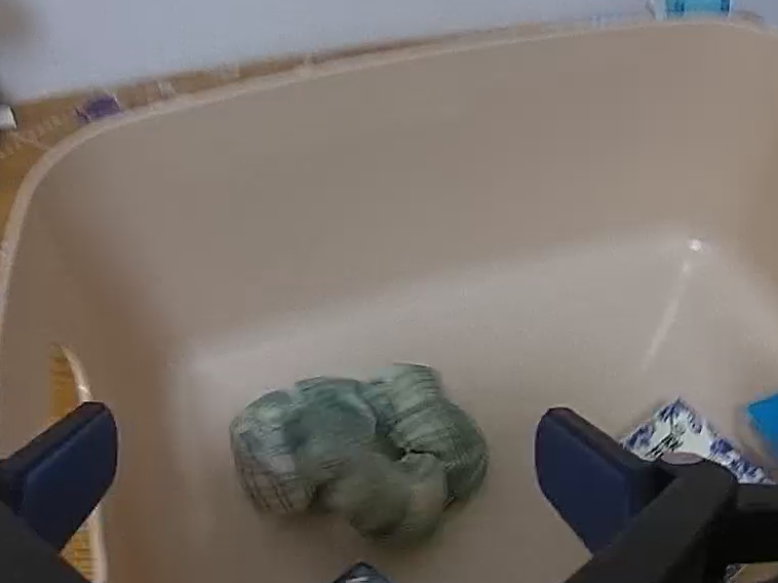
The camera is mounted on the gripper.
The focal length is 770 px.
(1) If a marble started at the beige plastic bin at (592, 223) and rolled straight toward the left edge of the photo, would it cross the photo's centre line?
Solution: Yes.
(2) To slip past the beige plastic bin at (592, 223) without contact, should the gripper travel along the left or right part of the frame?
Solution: Left.
